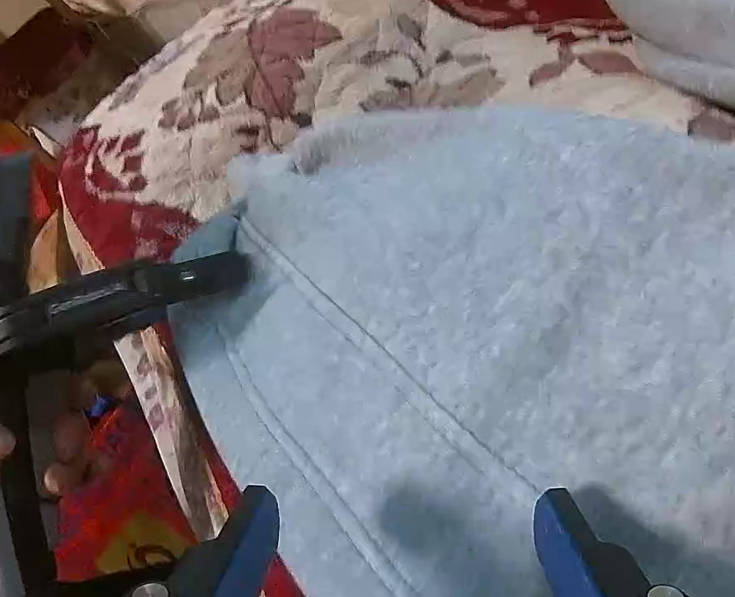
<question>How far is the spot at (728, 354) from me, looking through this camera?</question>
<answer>Roughly 10.3cm from the viewpoint.</answer>
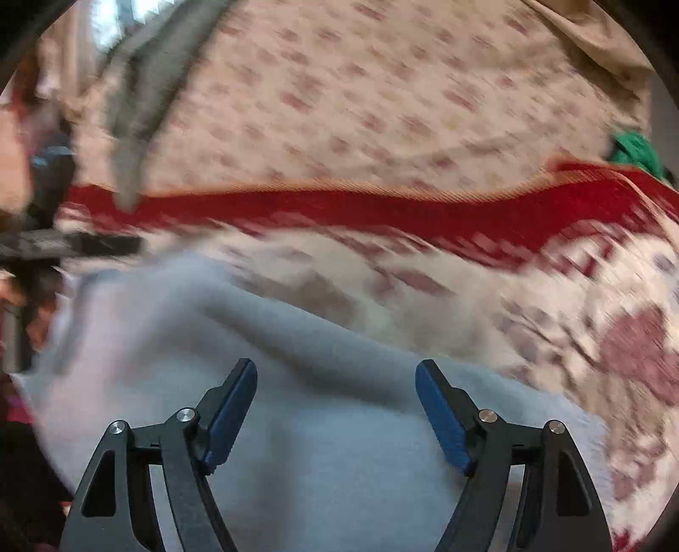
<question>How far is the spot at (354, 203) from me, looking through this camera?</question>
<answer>Roughly 34.3cm from the viewpoint.</answer>
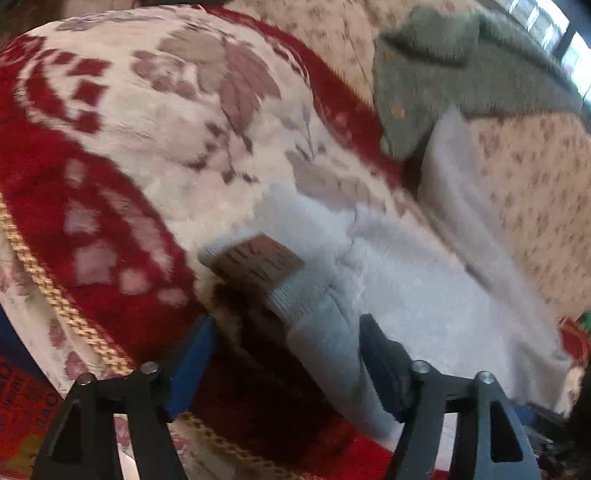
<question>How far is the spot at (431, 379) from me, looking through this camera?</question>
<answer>Roughly 6.4cm from the viewpoint.</answer>
